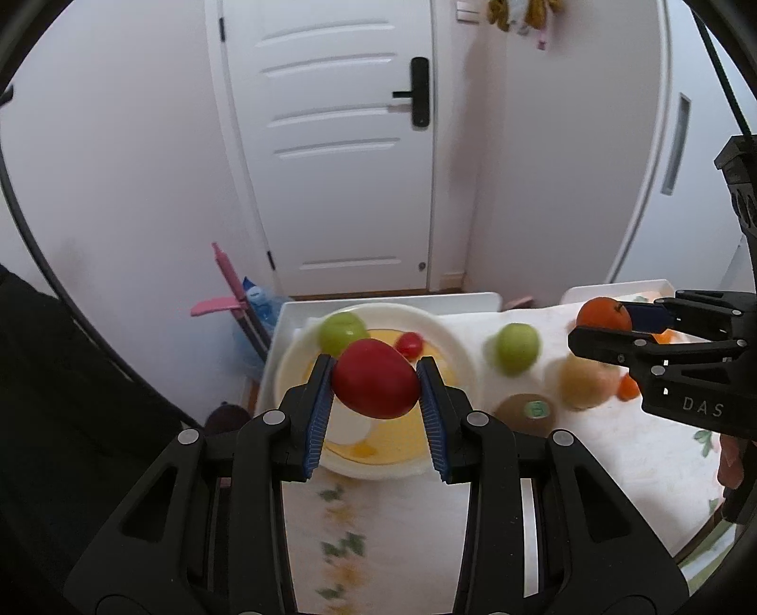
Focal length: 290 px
For an observer way out past the green fruit at pixel (340, 329) and the small red fruit at pixel (374, 381), facing the camera, which would be the background object, the small red fruit at pixel (374, 381) or the green fruit at pixel (340, 329)?
the small red fruit
Suppose both were swapped for identical balls at the same spots. Which ball would appear larger, the green fruit at pixel (340, 329) or the small red fruit at pixel (374, 381)?
the small red fruit
